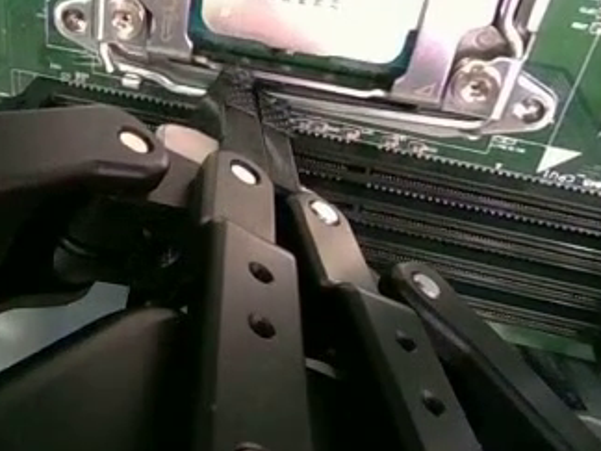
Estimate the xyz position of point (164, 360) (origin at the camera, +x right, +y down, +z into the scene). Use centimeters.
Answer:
(-1.5, 1.5, 8.1)

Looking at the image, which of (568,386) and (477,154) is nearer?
(477,154)

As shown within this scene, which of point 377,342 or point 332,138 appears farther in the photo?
point 332,138

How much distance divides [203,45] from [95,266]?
5.7 centimetres

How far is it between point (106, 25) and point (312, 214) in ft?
0.195

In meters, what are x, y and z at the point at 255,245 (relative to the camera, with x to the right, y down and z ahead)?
(-0.006, 0.003, 0.097)

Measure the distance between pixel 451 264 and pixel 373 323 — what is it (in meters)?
0.081

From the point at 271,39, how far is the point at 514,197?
6.2 cm

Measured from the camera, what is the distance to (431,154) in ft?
0.527

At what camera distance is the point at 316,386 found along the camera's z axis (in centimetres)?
9.4

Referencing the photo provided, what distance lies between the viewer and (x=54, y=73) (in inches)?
6.19

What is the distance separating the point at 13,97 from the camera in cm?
15.1

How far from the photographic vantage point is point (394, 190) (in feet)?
0.540

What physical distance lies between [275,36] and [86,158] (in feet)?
0.184

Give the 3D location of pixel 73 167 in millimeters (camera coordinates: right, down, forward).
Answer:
(-30, -7, 93)

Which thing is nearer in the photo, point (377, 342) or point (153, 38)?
point (377, 342)

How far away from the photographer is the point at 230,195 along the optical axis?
0.107 meters

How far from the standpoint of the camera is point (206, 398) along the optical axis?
69 mm

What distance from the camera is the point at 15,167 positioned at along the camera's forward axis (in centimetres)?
8.6

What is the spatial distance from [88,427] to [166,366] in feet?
0.046

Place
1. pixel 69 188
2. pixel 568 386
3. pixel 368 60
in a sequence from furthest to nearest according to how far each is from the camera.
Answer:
1. pixel 568 386
2. pixel 368 60
3. pixel 69 188

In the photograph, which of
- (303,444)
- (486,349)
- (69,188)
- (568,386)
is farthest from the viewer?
(568,386)

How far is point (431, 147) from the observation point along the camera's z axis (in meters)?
0.159
